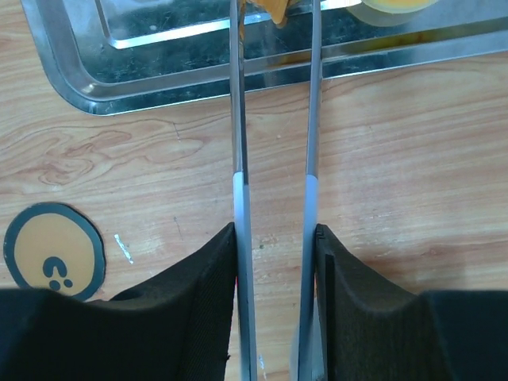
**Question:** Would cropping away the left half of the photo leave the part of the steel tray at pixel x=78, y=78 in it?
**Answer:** No

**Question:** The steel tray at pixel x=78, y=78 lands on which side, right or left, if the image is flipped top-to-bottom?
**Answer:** Left

